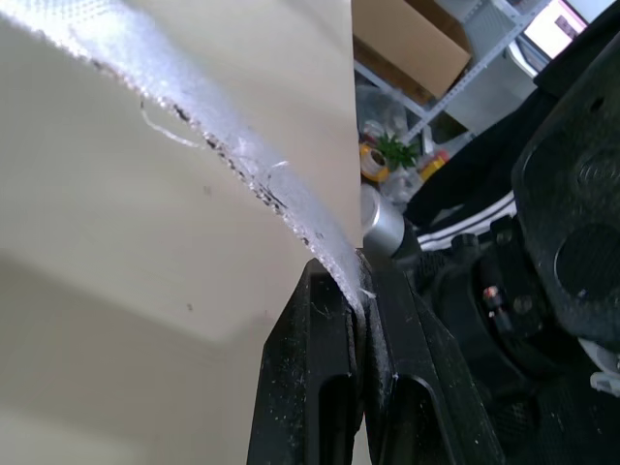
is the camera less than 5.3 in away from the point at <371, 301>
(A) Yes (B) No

A

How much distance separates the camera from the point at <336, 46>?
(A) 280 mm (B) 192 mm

A

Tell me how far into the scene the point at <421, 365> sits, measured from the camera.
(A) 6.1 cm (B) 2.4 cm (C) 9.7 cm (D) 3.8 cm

A

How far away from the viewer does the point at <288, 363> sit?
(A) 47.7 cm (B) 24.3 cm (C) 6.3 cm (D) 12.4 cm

C

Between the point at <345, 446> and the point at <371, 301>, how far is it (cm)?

2.5 cm

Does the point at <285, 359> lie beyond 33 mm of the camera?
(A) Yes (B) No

A

